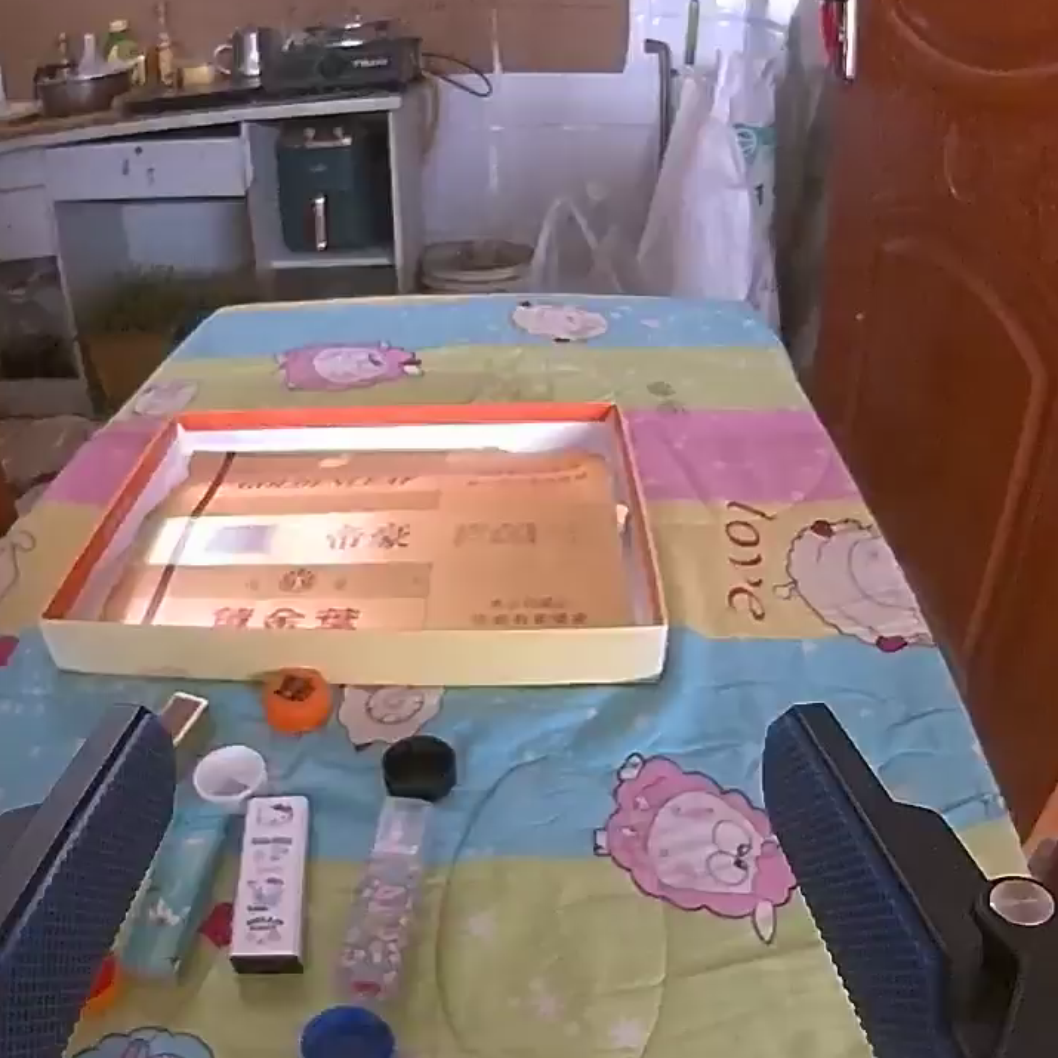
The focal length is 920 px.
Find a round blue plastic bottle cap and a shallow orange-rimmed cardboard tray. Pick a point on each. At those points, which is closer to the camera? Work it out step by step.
Round blue plastic bottle cap: at (348, 1045), depth ≈ 25.2 cm
Shallow orange-rimmed cardboard tray: at (389, 543), depth ≈ 50.7 cm
Compare the depths: 25.2 < 50.7
Closer to the camera: round blue plastic bottle cap
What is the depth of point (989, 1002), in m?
0.063
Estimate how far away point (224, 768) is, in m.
0.357
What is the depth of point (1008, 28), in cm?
67.2
